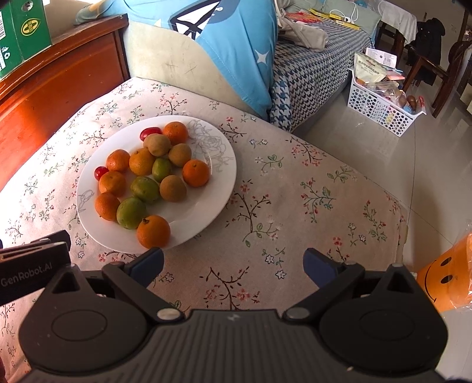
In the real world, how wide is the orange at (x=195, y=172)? 29 mm
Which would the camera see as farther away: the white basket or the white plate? the white basket
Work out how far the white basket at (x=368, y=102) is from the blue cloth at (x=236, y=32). 960 mm
